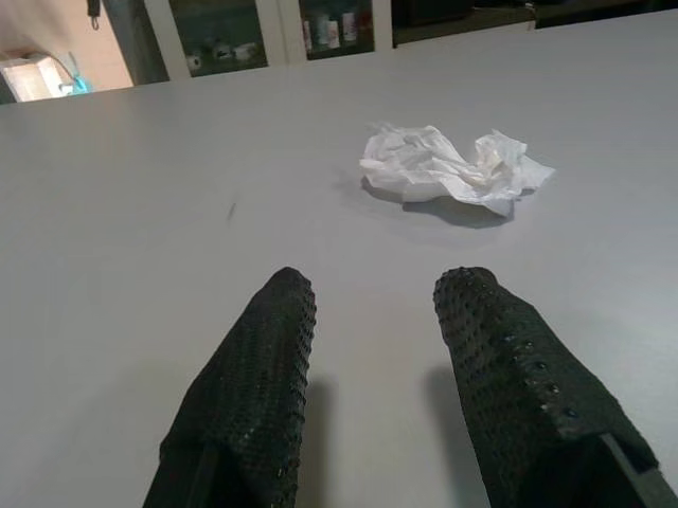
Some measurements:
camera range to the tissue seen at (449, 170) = 0.204 meters
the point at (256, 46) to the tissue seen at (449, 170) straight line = 0.946 meters
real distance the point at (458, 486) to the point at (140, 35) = 1.148 meters
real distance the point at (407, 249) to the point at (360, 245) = 0.021 meters
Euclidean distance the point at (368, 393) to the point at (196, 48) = 1.049 meters
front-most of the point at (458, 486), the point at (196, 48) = The point at (458, 486)
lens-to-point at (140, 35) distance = 0.980 meters
